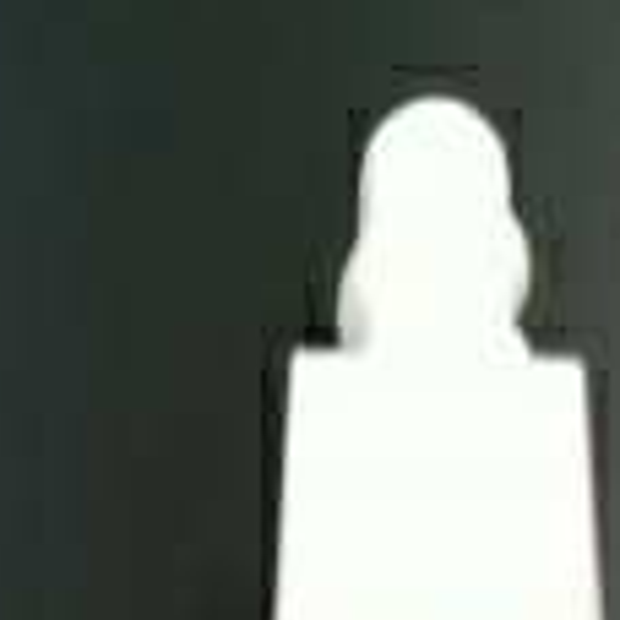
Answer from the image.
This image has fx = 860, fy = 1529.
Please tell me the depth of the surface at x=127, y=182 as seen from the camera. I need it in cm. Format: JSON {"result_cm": 14.2}
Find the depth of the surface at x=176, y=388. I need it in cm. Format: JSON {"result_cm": 12.7}
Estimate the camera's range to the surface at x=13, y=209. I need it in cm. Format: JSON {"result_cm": 14.2}
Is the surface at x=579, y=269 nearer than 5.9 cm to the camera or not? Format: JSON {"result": false}
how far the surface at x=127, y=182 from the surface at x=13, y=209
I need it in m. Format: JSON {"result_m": 0.018}
